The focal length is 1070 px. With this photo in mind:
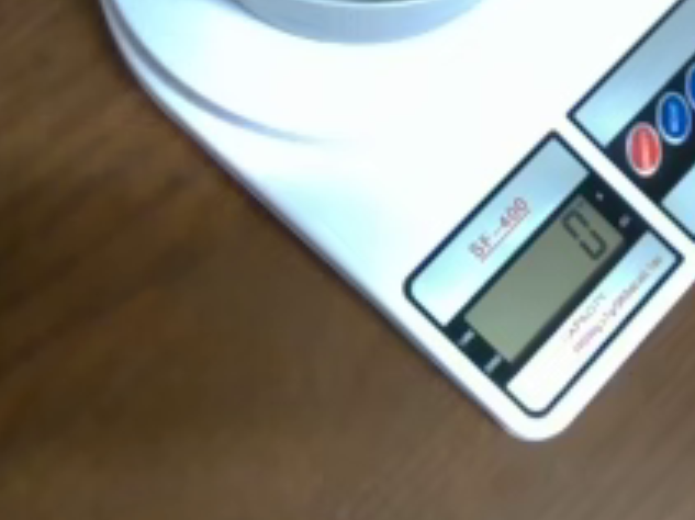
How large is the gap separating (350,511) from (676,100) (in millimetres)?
158

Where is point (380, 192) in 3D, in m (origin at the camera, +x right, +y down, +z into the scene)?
(0.010, -0.019, 0.311)

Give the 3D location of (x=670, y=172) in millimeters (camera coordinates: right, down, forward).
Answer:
(99, -27, 318)

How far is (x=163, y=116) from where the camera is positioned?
0.343 metres

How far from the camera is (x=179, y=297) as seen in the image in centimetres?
32.8

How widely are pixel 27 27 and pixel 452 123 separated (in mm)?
139

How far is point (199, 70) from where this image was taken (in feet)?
1.010

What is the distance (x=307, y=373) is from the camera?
32.1 centimetres

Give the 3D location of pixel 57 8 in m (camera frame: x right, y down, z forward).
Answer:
(-0.090, -0.079, 0.354)

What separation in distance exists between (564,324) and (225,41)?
0.125 metres

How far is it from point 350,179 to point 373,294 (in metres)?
0.034

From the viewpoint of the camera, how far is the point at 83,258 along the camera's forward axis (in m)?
0.331

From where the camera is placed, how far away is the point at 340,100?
1.003 ft

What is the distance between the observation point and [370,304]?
32.8cm

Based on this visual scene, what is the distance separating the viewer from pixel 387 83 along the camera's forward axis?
1.003 ft

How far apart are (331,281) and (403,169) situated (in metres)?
0.042

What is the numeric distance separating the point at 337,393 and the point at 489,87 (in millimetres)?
101

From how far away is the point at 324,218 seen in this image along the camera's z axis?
310mm
